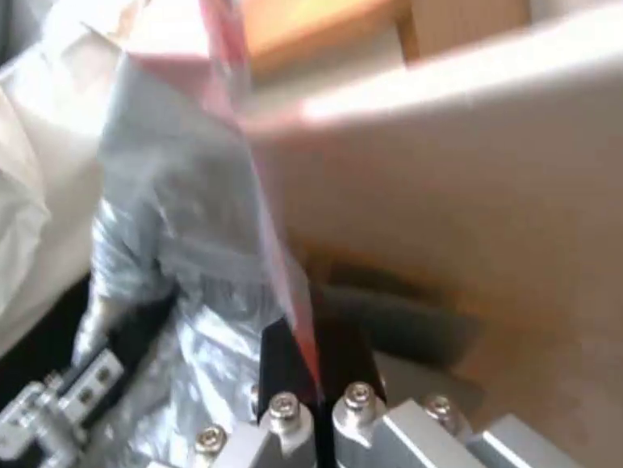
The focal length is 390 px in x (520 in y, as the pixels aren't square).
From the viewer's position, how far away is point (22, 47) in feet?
1.982

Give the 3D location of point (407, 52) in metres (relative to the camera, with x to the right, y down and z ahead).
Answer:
(0.066, -0.094, 0.277)

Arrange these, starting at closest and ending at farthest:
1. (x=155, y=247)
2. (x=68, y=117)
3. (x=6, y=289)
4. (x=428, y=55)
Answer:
(x=155, y=247), (x=428, y=55), (x=6, y=289), (x=68, y=117)

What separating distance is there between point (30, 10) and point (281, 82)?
516 mm

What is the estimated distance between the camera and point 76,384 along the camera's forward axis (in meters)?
0.174

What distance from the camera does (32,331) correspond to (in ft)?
1.544

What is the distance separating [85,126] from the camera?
523mm

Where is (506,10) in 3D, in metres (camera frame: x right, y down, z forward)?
(0.211, -0.182, 0.444)

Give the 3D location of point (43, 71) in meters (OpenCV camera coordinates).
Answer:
(-0.355, -0.162, 0.499)

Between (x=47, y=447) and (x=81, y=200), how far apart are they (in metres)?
0.420

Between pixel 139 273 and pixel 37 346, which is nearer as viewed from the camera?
pixel 139 273

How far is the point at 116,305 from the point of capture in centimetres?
18.6

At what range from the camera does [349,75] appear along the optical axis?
0.978 ft

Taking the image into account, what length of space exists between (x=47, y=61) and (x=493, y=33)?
0.546 metres

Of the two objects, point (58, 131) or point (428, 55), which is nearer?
point (428, 55)

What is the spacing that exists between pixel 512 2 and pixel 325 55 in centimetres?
29.0

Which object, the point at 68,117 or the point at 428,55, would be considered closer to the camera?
the point at 428,55

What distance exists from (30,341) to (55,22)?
358mm

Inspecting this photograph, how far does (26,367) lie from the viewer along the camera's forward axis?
469 millimetres

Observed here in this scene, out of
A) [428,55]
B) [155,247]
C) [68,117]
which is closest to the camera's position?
[155,247]

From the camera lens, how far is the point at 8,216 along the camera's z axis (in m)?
0.411

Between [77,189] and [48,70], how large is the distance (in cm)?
12.4

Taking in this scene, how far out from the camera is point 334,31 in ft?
0.894
